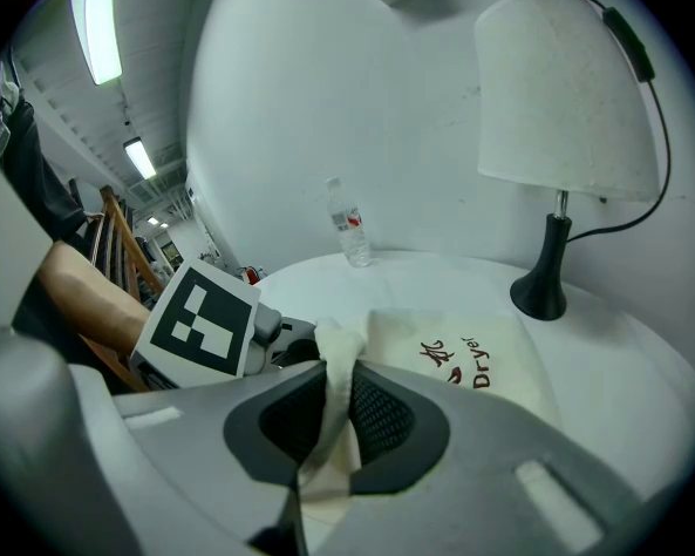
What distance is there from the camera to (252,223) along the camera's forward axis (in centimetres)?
115.1

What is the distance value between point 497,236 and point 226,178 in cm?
152.9

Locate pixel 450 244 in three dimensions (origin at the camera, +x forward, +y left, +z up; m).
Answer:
(0.369, -0.236, 0.075)

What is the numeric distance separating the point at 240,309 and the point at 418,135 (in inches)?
15.71

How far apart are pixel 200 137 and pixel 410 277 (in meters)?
1.871

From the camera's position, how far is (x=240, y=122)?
0.565m

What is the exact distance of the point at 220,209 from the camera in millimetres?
1607

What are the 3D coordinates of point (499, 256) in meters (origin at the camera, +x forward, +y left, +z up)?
(0.303, -0.317, 0.043)

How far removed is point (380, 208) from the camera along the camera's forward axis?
17.28 inches

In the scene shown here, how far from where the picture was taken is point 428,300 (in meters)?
0.300

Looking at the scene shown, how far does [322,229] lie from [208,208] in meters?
2.590

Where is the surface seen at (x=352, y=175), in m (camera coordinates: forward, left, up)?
(0.430, -0.013, 0.273)

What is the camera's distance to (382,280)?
0.389m

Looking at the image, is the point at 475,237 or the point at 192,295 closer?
the point at 192,295

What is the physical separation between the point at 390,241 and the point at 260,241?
109.6 centimetres

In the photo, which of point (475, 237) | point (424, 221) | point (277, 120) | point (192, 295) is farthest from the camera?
point (277, 120)

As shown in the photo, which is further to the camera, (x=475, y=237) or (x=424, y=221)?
(x=424, y=221)

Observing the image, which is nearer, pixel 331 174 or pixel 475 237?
pixel 475 237

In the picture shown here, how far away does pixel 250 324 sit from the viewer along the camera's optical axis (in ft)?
0.367

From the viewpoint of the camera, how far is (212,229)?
2527 millimetres

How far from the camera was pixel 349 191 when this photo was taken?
1.533 feet

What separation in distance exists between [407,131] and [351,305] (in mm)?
370

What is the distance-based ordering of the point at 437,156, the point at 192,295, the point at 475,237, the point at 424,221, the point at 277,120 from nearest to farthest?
the point at 192,295 < the point at 437,156 < the point at 475,237 < the point at 424,221 < the point at 277,120
